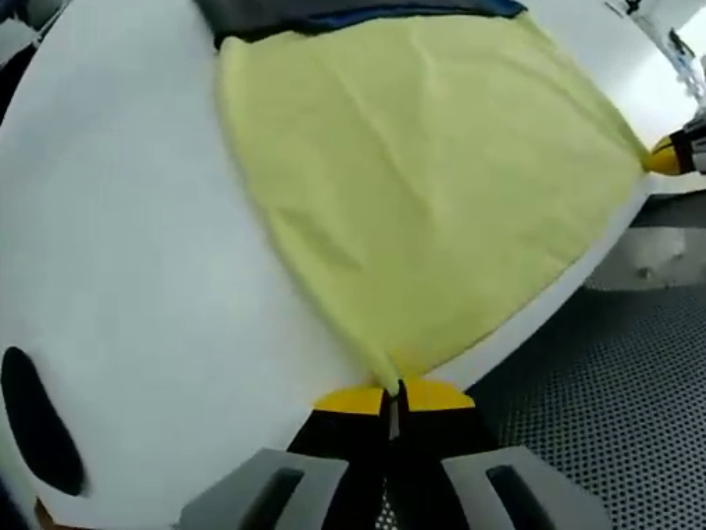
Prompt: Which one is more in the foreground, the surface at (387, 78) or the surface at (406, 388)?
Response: The surface at (406, 388) is closer.

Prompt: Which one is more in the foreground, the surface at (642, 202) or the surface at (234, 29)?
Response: The surface at (234, 29) is closer.

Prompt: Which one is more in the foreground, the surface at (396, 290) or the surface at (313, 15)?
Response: The surface at (396, 290) is closer.

